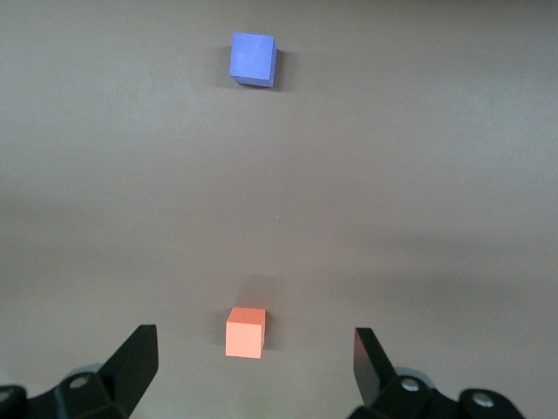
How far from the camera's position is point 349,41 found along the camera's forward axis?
0.530 m

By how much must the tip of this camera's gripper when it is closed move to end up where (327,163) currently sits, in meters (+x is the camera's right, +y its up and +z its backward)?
(0.088, 0.139, -0.404)

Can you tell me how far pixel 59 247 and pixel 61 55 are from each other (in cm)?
33.7

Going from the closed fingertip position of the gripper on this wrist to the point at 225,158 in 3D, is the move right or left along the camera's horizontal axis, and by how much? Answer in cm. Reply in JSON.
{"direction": "left", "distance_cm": 8.4}

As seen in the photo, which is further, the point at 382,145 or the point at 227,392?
the point at 227,392

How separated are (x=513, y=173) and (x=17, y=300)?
933mm

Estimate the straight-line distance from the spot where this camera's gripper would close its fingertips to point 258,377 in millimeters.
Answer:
556

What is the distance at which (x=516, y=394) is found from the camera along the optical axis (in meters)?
0.628

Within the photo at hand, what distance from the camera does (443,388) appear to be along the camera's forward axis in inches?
24.97

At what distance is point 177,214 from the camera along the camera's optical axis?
0.599 metres

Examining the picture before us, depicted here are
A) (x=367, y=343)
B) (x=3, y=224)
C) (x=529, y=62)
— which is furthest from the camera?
(x=3, y=224)

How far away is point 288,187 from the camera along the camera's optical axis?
0.579 m

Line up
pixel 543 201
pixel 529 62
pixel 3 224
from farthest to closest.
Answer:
pixel 3 224
pixel 543 201
pixel 529 62

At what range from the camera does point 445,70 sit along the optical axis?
530mm

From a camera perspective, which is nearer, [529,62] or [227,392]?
[529,62]

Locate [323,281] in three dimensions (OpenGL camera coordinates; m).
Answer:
(0.077, -0.127, -0.608)

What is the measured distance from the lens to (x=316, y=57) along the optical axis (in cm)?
53.7

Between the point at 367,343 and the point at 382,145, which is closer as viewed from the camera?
the point at 367,343

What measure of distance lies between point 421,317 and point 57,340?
0.704 metres

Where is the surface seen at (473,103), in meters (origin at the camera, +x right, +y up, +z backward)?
(0.309, 0.172, -0.537)

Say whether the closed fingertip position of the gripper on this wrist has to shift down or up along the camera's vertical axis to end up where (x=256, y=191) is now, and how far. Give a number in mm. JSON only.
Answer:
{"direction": "up", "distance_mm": 93}

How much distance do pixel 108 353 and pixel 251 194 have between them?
0.431 m

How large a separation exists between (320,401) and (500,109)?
61.3 cm

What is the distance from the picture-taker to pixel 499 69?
0.525m

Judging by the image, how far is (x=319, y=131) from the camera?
1.834ft

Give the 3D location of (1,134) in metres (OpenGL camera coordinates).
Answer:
(-0.493, 0.134, -0.589)

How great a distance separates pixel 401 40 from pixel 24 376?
3.100 feet
